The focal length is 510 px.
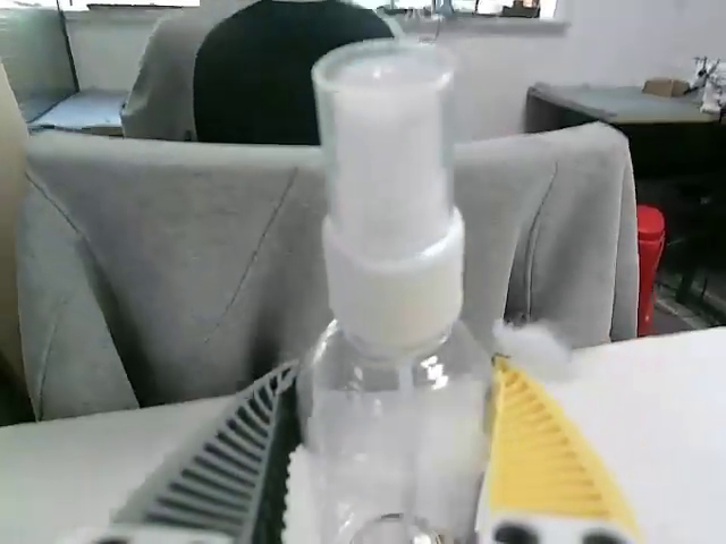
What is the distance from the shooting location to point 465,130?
2069 millimetres

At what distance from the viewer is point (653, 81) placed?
2.022 meters

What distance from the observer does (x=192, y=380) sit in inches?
16.59

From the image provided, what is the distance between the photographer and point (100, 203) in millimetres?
339

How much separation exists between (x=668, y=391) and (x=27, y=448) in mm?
511

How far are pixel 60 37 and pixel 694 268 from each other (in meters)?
2.309

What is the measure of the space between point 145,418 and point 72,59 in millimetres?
1737

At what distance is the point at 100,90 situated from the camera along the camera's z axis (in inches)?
69.27

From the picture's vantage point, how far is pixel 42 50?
1478 millimetres

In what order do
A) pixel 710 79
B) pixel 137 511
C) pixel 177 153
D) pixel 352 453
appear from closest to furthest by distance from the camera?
1. pixel 137 511
2. pixel 352 453
3. pixel 177 153
4. pixel 710 79

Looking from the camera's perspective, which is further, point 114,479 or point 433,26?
point 433,26

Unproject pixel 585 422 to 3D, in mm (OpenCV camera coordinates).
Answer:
(175, 118, 407)

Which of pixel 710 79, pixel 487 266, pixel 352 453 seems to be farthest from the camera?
pixel 710 79

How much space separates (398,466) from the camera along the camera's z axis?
0.102 meters

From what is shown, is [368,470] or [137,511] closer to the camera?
[137,511]

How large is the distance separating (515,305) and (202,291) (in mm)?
272

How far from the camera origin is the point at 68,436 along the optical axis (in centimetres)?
38.3

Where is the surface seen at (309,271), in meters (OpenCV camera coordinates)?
(-0.040, -0.001, 0.372)

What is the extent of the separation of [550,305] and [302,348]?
0.226 meters

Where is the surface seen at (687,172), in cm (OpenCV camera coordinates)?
(112.8, -35.0, 179.1)

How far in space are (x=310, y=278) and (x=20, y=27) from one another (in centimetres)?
148.1

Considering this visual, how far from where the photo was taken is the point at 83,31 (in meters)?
1.673

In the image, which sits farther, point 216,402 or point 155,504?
point 216,402
